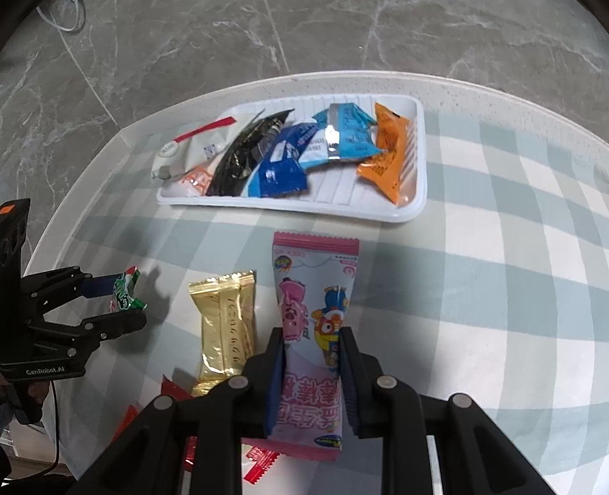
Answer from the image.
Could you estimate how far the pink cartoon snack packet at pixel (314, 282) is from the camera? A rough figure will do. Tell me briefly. 5 in, roughly.
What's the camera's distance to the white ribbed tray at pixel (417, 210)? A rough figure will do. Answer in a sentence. It's about 6 in away.
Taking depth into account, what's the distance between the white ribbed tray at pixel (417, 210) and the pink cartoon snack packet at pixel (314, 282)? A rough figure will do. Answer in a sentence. My estimate is 4 in.
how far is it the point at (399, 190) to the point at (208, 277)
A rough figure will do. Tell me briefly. ~7 in
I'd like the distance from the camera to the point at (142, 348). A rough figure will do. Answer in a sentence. It's 7 in away.
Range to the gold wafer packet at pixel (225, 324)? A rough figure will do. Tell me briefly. 6 in.
